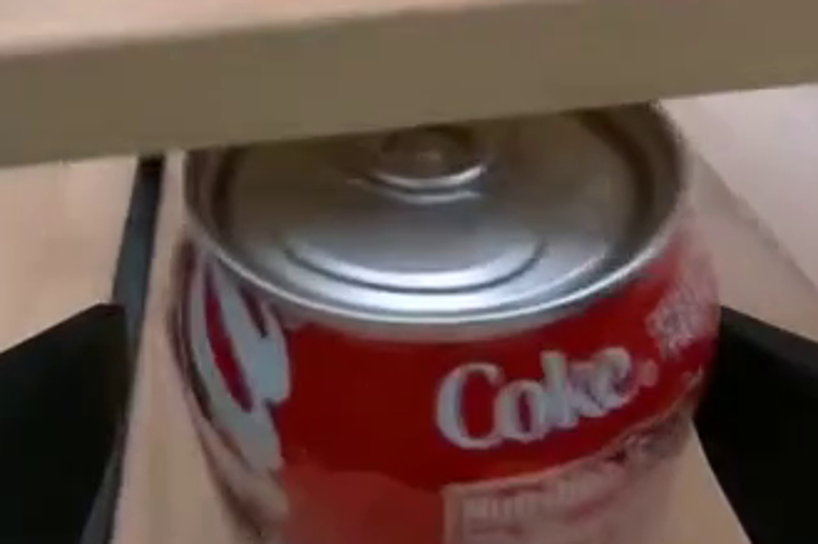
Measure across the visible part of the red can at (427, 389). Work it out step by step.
True size ≈ 5.6 cm
Opposite edges: (193, 414), (710, 361)
Size in the image = √((710 − 193)² + (414 − 361)²) = 520 px
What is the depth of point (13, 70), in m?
0.067
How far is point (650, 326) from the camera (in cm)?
7.9
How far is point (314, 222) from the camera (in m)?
0.083
